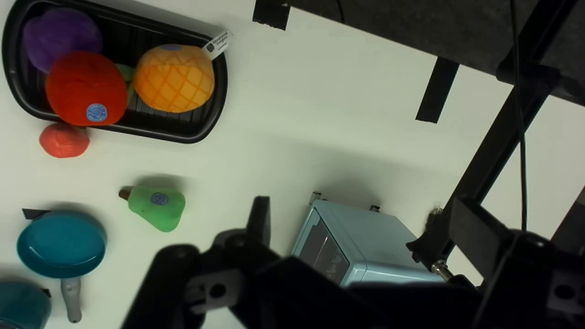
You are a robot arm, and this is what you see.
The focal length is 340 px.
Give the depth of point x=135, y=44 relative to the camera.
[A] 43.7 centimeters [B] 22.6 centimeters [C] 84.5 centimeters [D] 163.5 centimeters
A
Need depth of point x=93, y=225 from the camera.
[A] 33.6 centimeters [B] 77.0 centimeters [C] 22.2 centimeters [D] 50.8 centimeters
D
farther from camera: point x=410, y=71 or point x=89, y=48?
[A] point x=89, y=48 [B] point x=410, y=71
B
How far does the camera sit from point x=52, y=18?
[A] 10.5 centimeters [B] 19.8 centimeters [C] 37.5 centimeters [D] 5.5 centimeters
C
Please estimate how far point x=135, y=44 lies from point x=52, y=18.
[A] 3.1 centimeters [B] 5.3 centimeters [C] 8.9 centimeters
C
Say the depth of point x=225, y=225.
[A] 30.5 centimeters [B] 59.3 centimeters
B
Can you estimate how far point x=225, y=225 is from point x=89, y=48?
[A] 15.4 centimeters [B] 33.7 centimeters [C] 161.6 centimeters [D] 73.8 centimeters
B
